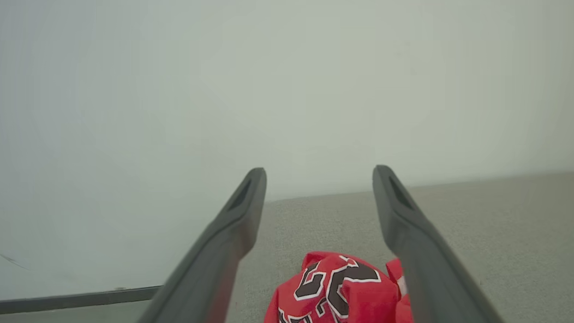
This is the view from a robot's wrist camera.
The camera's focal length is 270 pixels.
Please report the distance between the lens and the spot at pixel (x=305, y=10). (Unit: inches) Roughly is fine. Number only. 14
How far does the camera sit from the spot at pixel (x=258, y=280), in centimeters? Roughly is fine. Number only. 31
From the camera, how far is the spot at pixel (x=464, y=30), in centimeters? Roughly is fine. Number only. 38
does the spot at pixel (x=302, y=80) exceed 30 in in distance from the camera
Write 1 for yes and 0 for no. 0
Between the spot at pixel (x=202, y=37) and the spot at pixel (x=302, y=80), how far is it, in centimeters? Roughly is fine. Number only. 15
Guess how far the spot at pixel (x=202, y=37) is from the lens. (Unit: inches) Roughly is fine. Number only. 15
